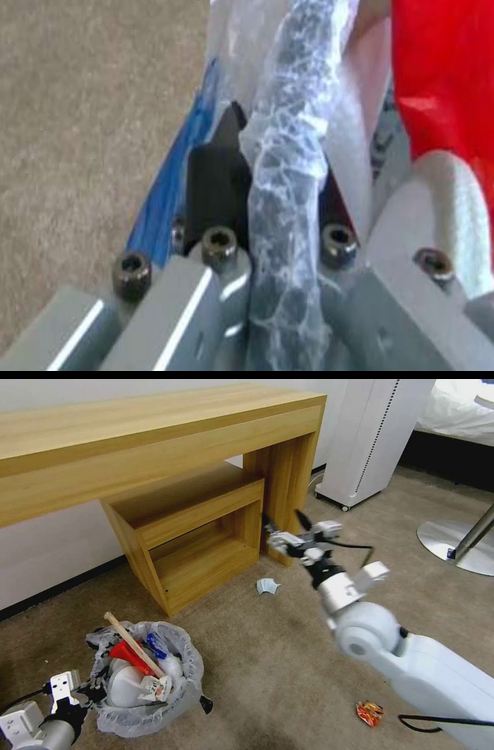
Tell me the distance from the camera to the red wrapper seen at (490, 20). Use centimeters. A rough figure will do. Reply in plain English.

15 cm or so.

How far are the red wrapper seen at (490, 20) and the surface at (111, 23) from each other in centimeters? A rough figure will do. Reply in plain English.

Looks like 44 cm.

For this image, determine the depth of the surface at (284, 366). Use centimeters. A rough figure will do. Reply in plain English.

Roughly 10 cm from the viewpoint.

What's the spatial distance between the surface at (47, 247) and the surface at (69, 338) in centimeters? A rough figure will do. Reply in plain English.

They're about 36 cm apart.

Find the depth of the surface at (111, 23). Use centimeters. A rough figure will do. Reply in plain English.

Its depth is about 50 cm.

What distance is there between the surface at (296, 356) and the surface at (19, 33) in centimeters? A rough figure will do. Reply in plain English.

Around 47 cm, point to point.

